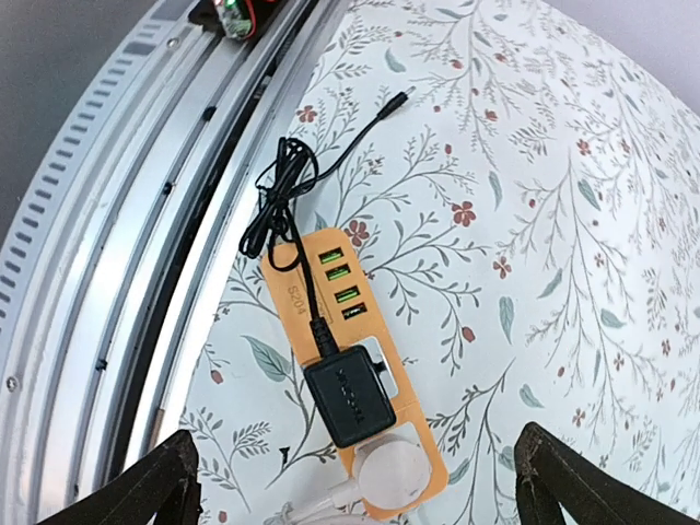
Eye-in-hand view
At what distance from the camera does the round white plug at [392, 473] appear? 155mm.
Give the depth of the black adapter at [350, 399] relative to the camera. 133mm.
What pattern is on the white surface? It has a print of leafy branches with small reddish flowers.
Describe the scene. An orange power strip lies on a white surface with a floral print, with a black adapter and a round white plug in it. The adapter's black cable is bundled and trails off past the end of the strip. Long metal rails run along the left side, and dark gripper tips show at the bottom corners.
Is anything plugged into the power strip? Yes, two plugs are.
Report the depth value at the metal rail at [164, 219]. 213mm.
